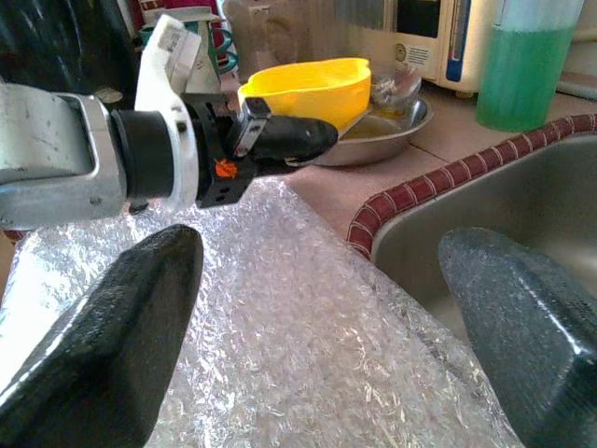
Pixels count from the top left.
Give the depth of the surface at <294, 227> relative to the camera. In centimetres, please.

21.8

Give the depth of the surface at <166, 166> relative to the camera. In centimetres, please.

18.7

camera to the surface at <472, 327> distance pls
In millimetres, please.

85

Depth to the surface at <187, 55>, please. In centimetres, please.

22.2

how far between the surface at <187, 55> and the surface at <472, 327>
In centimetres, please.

21.2

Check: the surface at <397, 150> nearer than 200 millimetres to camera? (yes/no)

no

